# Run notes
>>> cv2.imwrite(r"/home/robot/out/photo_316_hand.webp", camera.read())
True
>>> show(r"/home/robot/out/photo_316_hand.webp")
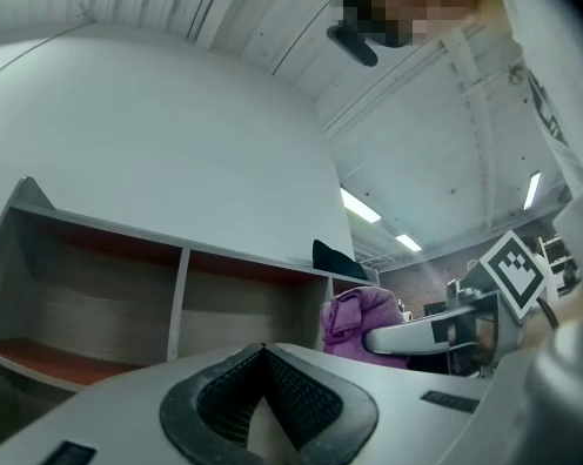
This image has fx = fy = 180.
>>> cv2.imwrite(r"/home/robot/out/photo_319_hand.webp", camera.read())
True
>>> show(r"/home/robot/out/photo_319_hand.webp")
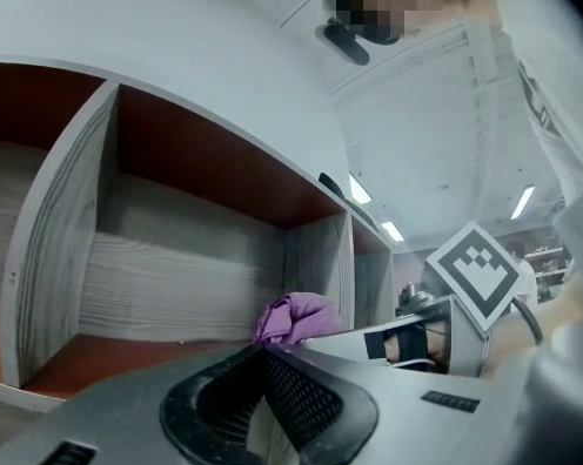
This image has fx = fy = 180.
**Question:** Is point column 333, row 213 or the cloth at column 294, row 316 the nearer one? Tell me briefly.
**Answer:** The cloth at column 294, row 316, it seems.

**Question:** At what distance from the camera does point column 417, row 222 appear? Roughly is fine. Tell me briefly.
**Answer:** Close to 3.43 metres.

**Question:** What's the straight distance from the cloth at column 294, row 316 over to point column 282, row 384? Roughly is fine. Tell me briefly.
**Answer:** Close to 0.08 metres.

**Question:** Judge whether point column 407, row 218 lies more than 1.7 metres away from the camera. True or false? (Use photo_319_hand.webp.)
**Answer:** True

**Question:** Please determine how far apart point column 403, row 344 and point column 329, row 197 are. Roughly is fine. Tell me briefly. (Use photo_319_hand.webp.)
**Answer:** Around 0.19 metres, point to point.

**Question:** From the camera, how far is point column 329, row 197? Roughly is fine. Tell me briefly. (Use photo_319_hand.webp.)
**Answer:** Looks like 0.24 metres.

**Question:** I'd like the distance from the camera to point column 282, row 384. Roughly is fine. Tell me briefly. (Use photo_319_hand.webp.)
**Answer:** About 0.07 metres from the camera.

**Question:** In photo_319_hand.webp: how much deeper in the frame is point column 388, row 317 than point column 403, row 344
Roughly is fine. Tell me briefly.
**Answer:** It's 0.29 metres deeper.

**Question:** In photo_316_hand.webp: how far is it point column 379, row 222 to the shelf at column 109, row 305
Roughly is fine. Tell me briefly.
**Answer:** 3.53 metres or so.

